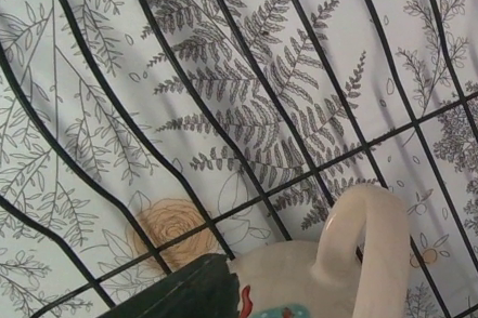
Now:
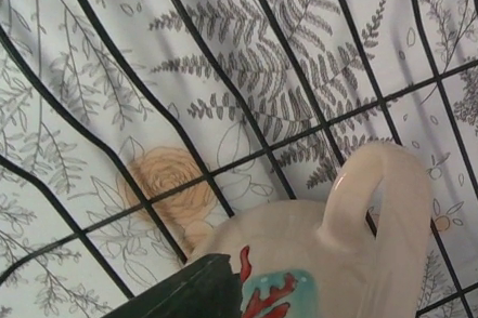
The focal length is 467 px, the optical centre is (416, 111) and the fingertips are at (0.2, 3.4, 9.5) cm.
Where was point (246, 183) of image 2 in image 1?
[245, 227]
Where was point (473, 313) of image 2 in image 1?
out of view
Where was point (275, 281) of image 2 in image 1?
[274, 316]
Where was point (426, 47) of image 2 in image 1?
[402, 94]
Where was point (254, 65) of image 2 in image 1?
[249, 119]
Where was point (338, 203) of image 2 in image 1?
[330, 242]
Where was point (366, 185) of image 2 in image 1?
[354, 224]
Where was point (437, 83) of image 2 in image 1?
[415, 127]
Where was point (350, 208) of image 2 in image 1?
[341, 246]
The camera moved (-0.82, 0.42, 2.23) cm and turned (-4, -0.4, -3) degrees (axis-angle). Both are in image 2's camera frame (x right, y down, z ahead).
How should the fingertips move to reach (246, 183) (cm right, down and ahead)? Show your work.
Match in image 1: (245, 227)
Lens distortion: small
With the camera's turn undone = (245, 227) rotated by (4, 0.4, 3) degrees = (246, 184)
Disparity in y = 184 - 183 = 1 px, too small to triangulate
Estimated depth ≈ 22.0 cm
Right of the camera = (x - centre x) · depth / focal length = (246 - 416) · 22.0 / 467 = -8.0 cm
Down from the camera = (y - centre y) · depth / focal length = (183 - 111) · 22.0 / 467 = 3.4 cm
From the fingertips = (right, down, depth) - fingertips = (-8.0, 3.4, 22.0) - (0.2, 3.4, 9.5) = (-8.2, 0.0, 12.5) cm
Between the fingers? no
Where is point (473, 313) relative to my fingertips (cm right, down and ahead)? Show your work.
Match in image 1: out of view, so can't triangulate
Estimated depth ≈ 28.0 cm
Right of the camera = (x - centre x) · depth / focal length = (473 - 416) · 28.0 / 467 = 3.4 cm
Down from the camera = (y - centre y) · depth / focal length = (313 - 111) · 28.0 / 467 = 12.1 cm
From the fingertips = (right, down, depth) - fingertips = (3.4, 12.1, 28.0) - (0.2, 3.4, 9.5) = (3.2, 8.7, 18.5) cm
Between the fingers? no
